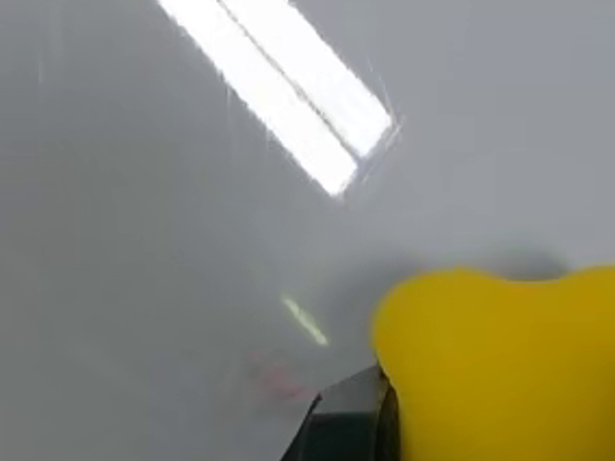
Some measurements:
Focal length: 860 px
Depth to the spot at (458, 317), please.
3.7 in
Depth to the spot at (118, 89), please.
4.7 in
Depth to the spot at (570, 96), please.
4.5 in
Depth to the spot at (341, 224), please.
4.5 in
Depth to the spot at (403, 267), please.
4.5 in
